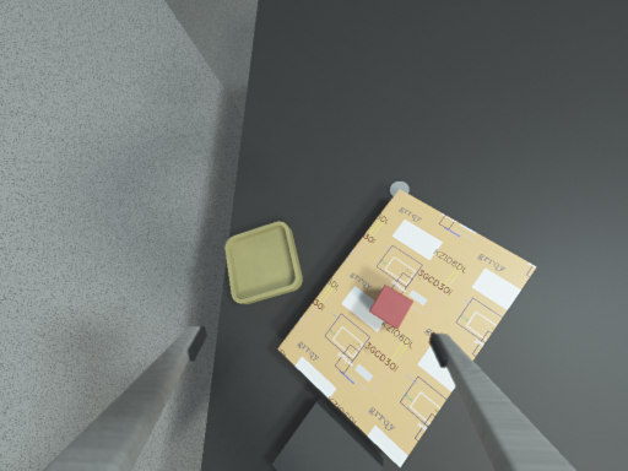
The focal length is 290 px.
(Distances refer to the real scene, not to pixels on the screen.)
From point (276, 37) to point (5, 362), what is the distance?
0.666 m

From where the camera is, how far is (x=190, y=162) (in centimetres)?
78.5

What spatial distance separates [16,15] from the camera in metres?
0.416

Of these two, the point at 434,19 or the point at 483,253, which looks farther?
the point at 434,19

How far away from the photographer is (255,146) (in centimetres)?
49.3

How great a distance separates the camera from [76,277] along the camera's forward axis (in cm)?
48.3

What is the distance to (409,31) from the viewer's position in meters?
0.489

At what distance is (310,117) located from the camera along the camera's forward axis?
0.484 metres

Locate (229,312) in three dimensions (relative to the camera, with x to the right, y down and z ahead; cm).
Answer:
(-12.0, 10.9, 41.6)

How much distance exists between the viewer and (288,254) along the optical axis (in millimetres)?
417

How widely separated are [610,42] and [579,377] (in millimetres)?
445

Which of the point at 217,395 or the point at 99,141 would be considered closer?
the point at 217,395

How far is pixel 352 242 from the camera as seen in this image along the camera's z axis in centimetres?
40.4

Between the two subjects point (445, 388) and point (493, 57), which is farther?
point (493, 57)

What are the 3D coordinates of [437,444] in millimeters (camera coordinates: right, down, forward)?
(133, 226, 315)

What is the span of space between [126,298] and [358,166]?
1.673 feet

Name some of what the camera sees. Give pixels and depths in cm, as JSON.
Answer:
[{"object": "tray", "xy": [263, 263], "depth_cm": 42.3}, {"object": "box", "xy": [326, 445], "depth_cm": 31.8}, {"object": "block", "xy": [391, 307], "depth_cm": 30.3}, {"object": "coin", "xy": [399, 185], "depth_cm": 41.0}, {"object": "book", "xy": [386, 358], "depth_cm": 32.1}]

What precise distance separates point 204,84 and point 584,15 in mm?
848
